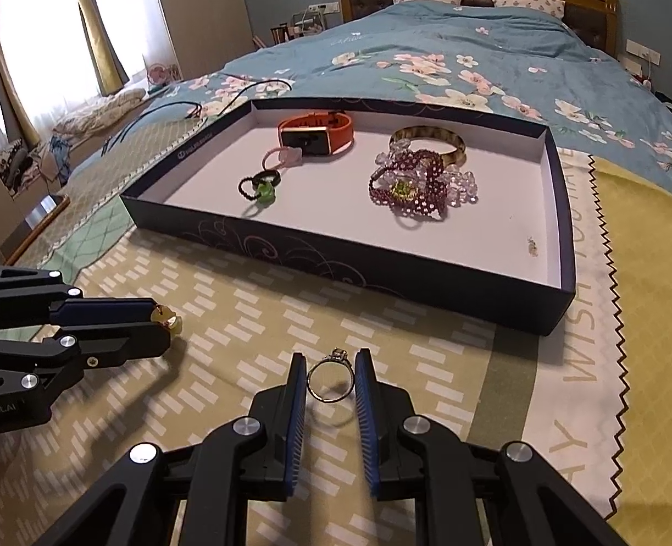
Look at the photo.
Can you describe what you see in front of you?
A black gripper holds a silver-coloured ring over a patterned cloth, in front of an open box of jewellery and a band-style watch, with a floral-covered bed behind.
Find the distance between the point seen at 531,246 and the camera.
17.4 cm
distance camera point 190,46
192.4 cm
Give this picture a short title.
Gripper Holding a Ring Near a Jewellery Box
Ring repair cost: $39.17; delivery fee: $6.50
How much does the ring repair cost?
The ring repair costs $39.17.
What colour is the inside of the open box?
White or very pale
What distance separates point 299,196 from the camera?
23.2 cm
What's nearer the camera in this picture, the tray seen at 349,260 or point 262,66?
The tray seen at 349,260
